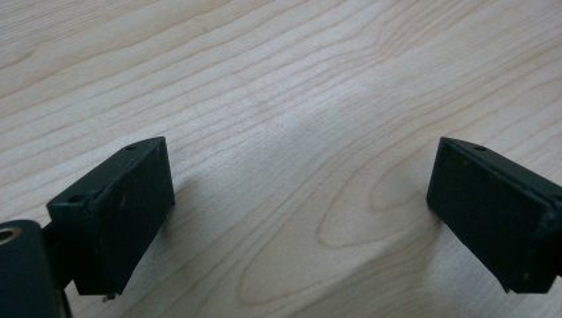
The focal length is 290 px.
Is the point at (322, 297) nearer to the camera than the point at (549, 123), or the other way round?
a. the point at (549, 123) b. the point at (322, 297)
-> b
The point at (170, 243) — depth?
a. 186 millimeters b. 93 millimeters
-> b
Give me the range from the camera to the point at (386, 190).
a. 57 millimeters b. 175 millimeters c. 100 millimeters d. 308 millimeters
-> c
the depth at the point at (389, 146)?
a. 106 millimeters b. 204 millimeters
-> a
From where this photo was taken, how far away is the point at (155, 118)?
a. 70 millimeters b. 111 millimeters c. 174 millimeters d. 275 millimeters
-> b
